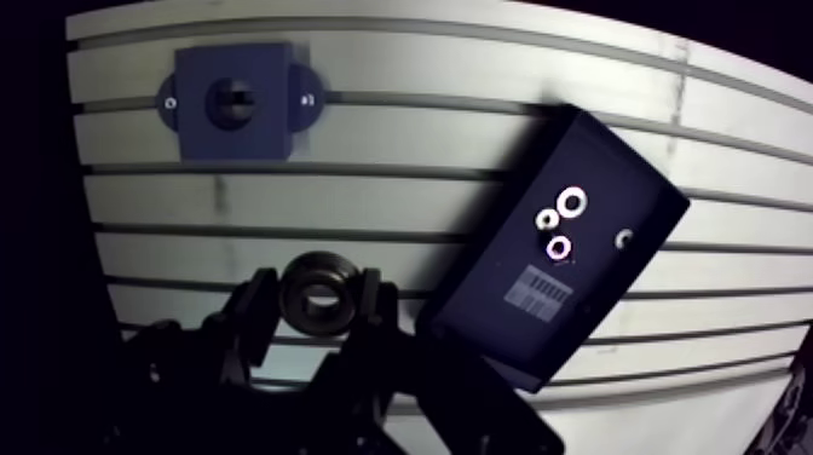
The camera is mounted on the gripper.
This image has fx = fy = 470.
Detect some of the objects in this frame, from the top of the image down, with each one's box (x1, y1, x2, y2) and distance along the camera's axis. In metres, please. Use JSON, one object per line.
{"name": "blue block with hole", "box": [156, 42, 324, 161], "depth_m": 0.291}
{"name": "small metal ring", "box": [557, 186, 588, 219], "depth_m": 0.320}
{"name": "small metal ring", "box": [535, 208, 560, 231], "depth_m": 0.334}
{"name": "small metal ring", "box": [615, 229, 633, 250], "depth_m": 0.344}
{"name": "small metal ring", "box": [546, 235, 572, 261], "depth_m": 0.333}
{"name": "small metal ring", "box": [279, 252, 358, 336], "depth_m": 0.170}

